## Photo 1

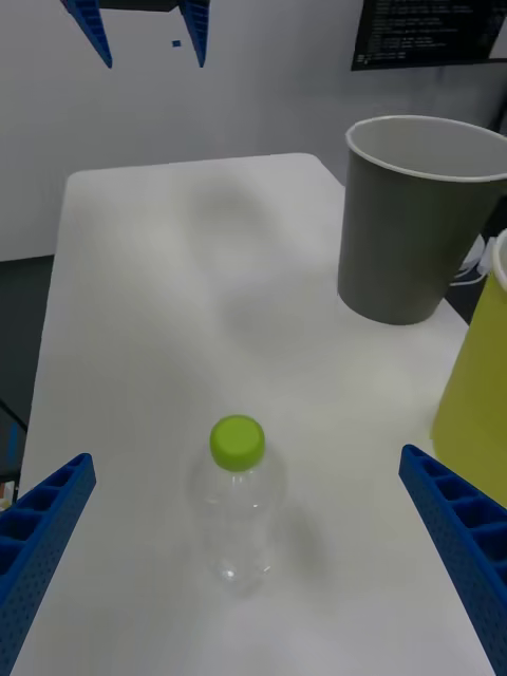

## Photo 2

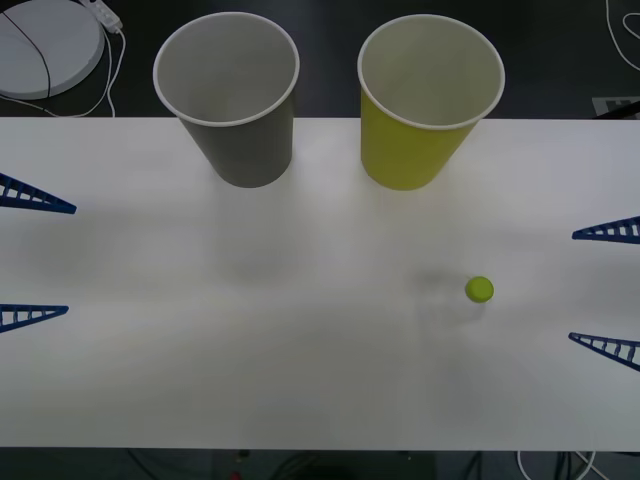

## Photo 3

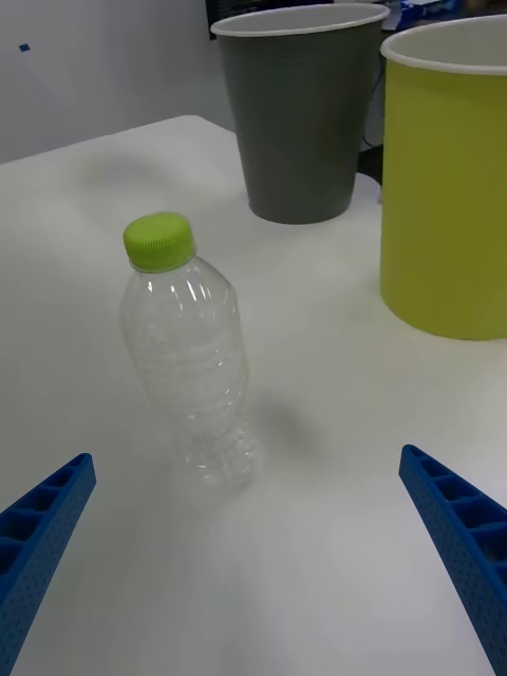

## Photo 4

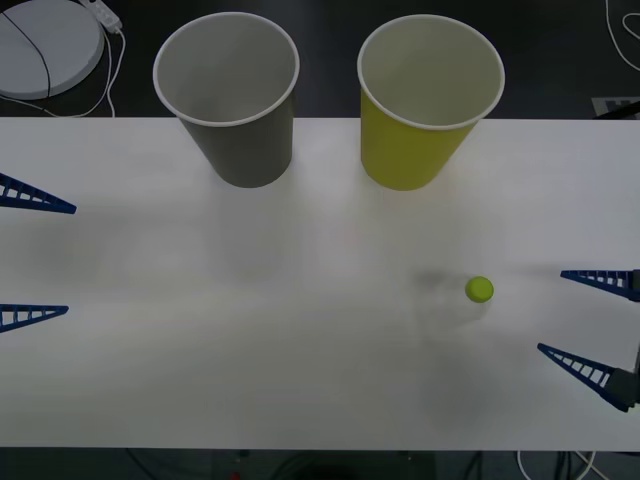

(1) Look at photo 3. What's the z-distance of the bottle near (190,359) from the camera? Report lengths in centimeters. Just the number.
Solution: 21.1
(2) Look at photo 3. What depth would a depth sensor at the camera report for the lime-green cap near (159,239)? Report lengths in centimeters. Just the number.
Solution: 18.1
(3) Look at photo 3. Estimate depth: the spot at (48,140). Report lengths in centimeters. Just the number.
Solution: 163.8
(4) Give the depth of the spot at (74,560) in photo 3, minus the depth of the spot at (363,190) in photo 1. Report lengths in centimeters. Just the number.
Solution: -21.8
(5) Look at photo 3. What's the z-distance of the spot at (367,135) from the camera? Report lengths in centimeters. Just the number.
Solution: 260.1
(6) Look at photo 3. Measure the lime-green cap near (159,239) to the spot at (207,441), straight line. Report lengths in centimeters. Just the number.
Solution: 14.8
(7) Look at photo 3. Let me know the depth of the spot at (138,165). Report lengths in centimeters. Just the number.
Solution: 82.1
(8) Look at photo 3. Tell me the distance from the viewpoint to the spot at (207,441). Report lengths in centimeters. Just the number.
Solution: 27.7
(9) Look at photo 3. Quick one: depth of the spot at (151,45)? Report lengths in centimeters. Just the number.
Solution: 165.7
